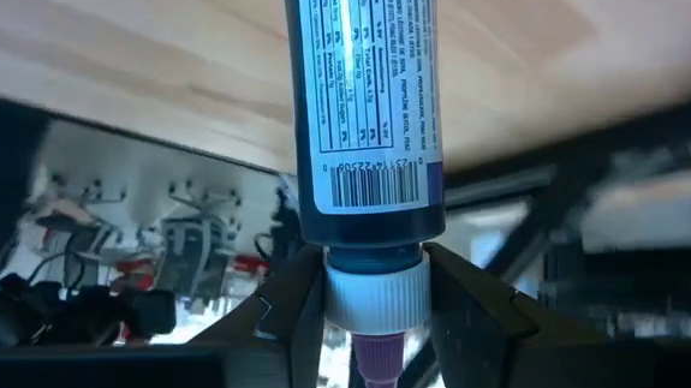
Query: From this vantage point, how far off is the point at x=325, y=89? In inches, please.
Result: Somewhere near 3.1 in.
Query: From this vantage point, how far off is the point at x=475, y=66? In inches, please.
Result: Somewhere near 7.8 in.
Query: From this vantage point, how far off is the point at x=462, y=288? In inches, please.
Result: Somewhere near 3.0 in.
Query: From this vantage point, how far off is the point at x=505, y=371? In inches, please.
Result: Somewhere near 2.4 in.
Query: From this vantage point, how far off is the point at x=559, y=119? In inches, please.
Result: Somewhere near 9.5 in.
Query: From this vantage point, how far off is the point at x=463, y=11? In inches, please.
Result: Somewhere near 6.4 in.
